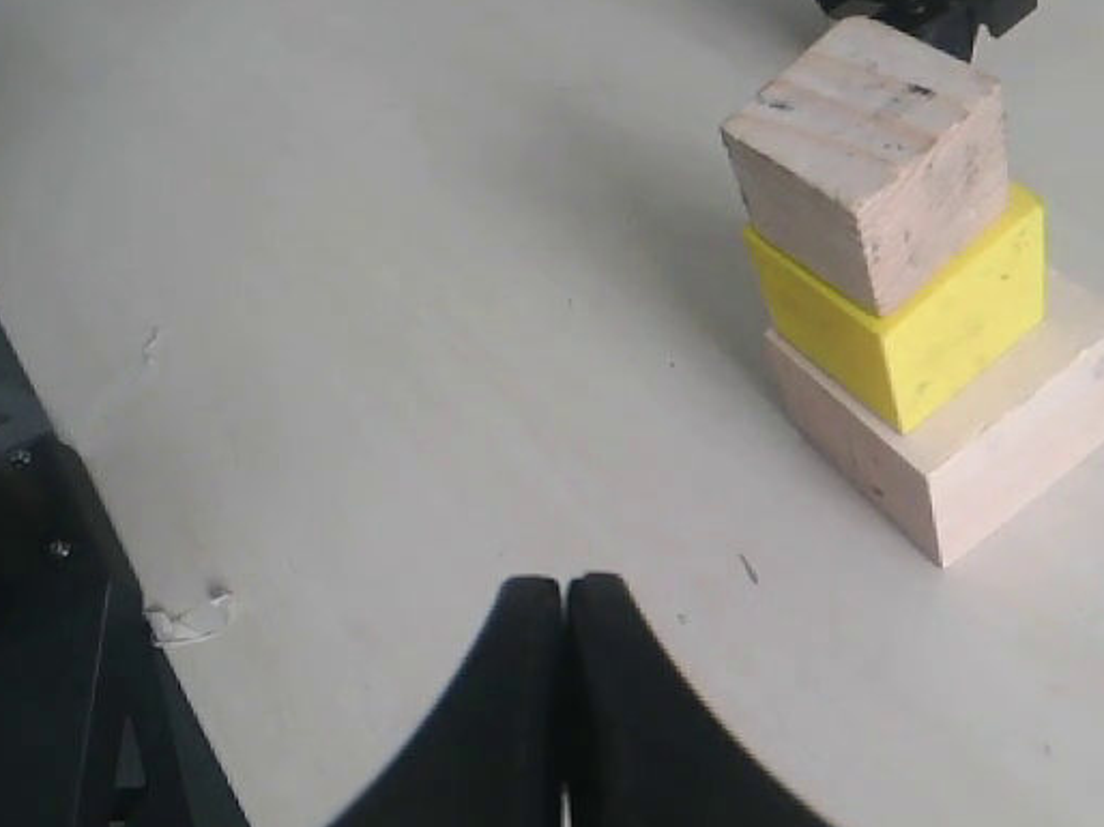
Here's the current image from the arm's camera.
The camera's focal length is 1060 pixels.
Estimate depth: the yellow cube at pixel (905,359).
307 mm.
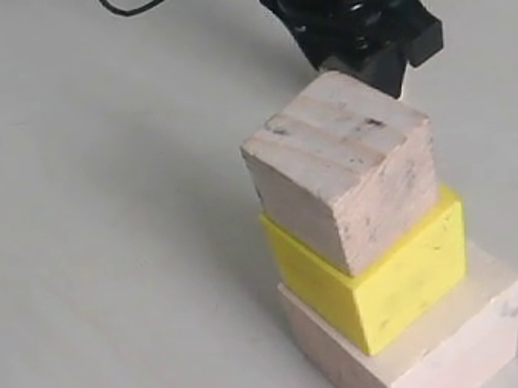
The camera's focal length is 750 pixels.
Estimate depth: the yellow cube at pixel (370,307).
316 mm.
